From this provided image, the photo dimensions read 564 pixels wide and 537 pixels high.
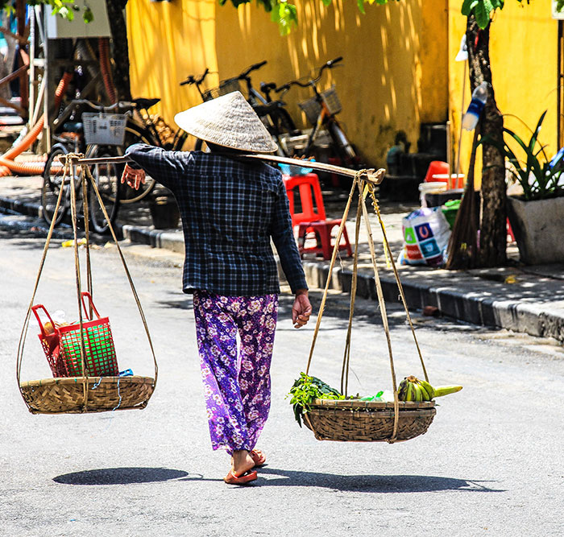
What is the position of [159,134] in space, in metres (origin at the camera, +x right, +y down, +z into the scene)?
(-1.89, -2.07, 32.34)

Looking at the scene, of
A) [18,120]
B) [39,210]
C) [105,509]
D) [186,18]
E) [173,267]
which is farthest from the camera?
[18,120]

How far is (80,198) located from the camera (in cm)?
2748

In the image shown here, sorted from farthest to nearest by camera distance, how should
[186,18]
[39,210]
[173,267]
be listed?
1. [186,18]
2. [39,210]
3. [173,267]

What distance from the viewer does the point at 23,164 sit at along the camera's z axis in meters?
39.2

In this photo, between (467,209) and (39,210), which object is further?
(39,210)

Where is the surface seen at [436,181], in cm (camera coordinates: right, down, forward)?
(193, -109, 2627)

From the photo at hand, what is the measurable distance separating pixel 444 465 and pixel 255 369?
1.03 meters

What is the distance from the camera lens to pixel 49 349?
9.69m

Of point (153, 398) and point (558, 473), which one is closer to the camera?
point (558, 473)

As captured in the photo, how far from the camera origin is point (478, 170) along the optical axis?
27047 millimetres

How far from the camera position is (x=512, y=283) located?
58.0 ft

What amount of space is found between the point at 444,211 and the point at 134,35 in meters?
25.9

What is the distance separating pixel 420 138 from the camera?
29562 mm

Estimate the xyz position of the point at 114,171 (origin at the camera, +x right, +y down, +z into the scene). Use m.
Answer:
(-2.26, -1.32, 28.37)

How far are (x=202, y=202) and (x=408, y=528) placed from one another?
72.2 inches

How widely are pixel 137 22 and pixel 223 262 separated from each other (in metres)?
36.5

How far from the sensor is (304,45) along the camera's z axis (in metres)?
34.8

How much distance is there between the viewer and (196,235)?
883 cm

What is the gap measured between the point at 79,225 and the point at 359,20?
6772 mm

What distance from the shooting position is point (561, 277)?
17.9m

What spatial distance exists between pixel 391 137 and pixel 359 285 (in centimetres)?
1195

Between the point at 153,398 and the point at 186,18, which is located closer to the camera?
the point at 153,398
